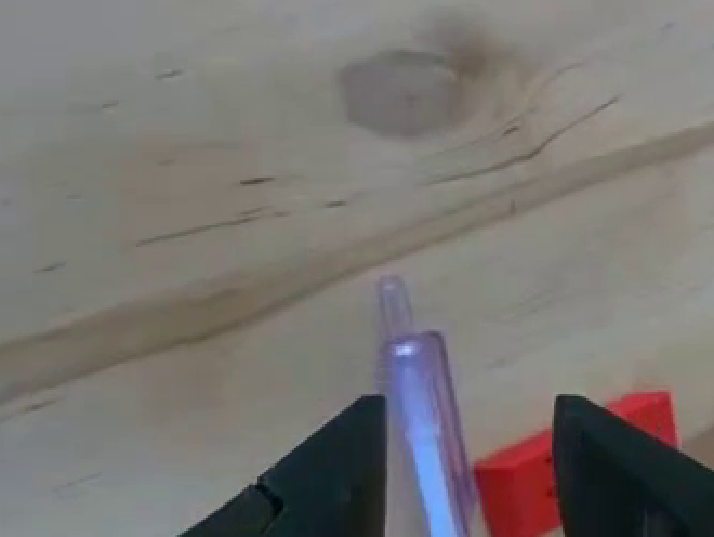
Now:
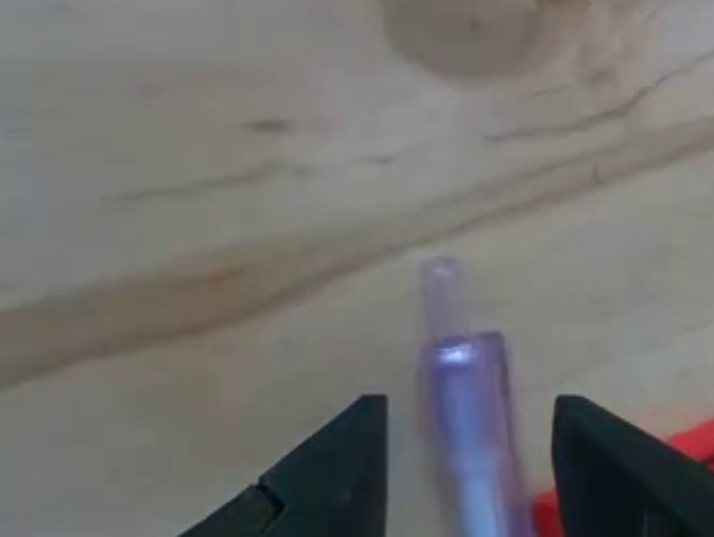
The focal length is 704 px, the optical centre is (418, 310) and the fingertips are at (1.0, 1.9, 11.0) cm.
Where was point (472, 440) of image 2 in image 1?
[423, 420]
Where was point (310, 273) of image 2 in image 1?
[288, 291]
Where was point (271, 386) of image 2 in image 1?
[260, 380]
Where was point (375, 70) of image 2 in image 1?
[331, 135]
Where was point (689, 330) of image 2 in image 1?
[596, 324]
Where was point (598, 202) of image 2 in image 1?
[515, 226]
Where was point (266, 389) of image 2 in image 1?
[257, 383]
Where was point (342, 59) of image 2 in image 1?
[305, 129]
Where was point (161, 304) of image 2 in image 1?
[171, 320]
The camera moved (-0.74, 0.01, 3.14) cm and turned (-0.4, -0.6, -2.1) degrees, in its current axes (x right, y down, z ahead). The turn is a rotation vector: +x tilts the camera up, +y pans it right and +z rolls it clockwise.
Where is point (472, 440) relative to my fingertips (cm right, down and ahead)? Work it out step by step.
In image 1: (423, 420)
Lens distortion: small
Corrected for the turn = (423, 420) rotated by (0.4, 0.6, 2.1) degrees = (426, 415)
Disparity in x = 426 − 472 = -46 px
Pixels from centre = 426 − 418 = 8 px
Depth = (focal length × move right − pixels from centre × move ahead) ÷ disparity = (704 × (-0.74) − 8 × 3.14) ÷ (-46) = (-520.96 − 25.12) ÷ (-46) = -546.08 ÷ (-46) = 11.9 cm
Right of the camera = (x − centre x) × depth ÷ focal length = (472 − 418) × 11.9 ÷ 704 = 0.9 cm
Down from the camera = (y − centre y) × depth ÷ focal length = (440 − 310) × 11.9 ÷ 704 = 2.2 cm
From the fingertips = (right, down, depth) − fingertips = (0.9, 2.2, 11.9) − (1.0, 1.9, 11.0) = (-0.1, 0.3, 0.9) cm
Between the fingers? maybe
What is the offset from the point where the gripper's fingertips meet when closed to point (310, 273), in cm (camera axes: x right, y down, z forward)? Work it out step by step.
In image 1: (288, 291)
Lens distortion: small
Corrected for the turn = (288, 291) rotated by (0.4, 0.6, 2.1) degrees = (296, 282)
Disparity in x = 296 − 310 = -14 px
Pixels from centre = 296 − 418 = -122 px
Depth = (focal length × move right − pixels from centre × move ahead) ÷ disparity = (704 × (-0.74) − (-122) × 3.14) ÷ (-14) = (-520.96 − (-383.08)) ÷ (-14) = -137.88 ÷ (-14) = 9.8 cm
Right of the camera = (x − centre x) × depth ÷ focal length = (310 − 418) × 9.8 ÷ 704 = -1.5 cm
Down from the camera = (y − centre y) × depth ÷ focal length = (273 − 310) × 9.8 ÷ 704 = -0.5 cm
From the fingertips = (right, down, depth) − fingertips = (-1.5, -0.5, 9.8) − (1.0, 1.9, 11.0) = (-2.5, -2.4, -1.2) cm
Between the fingers? no
